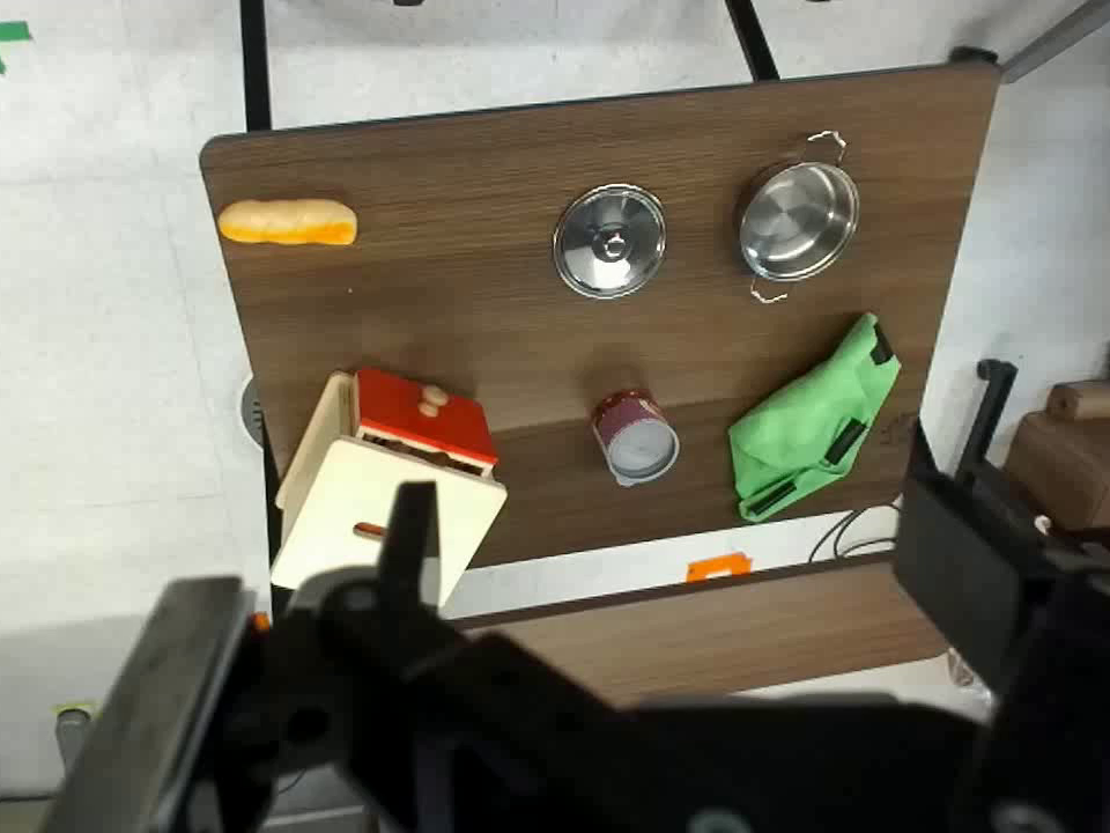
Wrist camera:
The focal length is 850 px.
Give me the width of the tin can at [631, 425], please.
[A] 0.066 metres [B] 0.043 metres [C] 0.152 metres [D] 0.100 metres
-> [A] 0.066 metres
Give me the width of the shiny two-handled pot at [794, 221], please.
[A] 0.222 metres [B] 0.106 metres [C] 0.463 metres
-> [B] 0.106 metres
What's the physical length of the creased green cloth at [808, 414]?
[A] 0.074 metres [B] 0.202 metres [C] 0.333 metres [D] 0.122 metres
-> [B] 0.202 metres
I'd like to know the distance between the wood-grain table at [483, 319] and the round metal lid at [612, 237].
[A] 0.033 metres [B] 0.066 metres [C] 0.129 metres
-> [C] 0.129 metres
